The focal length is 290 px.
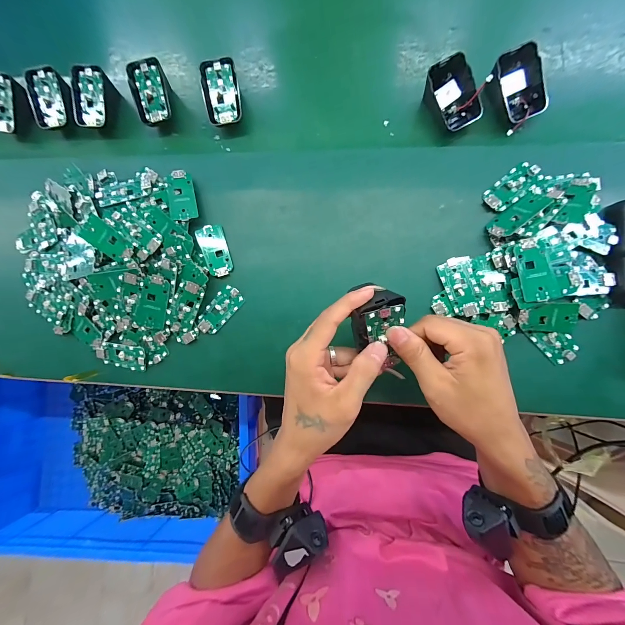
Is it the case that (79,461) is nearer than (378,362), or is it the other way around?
(378,362)

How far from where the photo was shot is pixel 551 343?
310 millimetres

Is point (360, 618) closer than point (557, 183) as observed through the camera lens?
Yes

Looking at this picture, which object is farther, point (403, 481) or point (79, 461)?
point (79, 461)

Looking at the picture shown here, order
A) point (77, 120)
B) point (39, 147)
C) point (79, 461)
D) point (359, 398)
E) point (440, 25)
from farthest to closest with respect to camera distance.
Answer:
1. point (79, 461)
2. point (440, 25)
3. point (39, 147)
4. point (77, 120)
5. point (359, 398)

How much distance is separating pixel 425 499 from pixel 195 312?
366 millimetres

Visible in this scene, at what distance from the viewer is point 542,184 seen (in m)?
0.314

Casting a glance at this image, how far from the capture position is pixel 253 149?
0.374m

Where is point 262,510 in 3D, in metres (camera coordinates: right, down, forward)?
(-0.044, 0.174, 0.252)

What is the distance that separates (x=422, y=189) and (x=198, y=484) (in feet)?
2.477

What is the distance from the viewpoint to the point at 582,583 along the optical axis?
9.90 inches

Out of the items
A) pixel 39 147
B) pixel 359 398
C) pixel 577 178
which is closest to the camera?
pixel 359 398

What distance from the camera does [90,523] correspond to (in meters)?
0.672

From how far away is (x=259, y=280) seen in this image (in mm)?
348

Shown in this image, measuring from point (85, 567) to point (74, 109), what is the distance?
164.0cm

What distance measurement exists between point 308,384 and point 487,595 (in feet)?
0.948

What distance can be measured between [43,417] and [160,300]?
0.751m

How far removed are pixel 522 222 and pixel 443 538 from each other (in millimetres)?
373

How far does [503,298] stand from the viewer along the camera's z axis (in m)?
0.306

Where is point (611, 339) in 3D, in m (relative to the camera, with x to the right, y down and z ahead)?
(0.313, 0.029, 0.301)

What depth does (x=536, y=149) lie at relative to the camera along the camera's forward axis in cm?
32.7

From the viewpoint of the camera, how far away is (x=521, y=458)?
223 mm

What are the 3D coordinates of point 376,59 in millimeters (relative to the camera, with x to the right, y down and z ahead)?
(129, -509, 580)
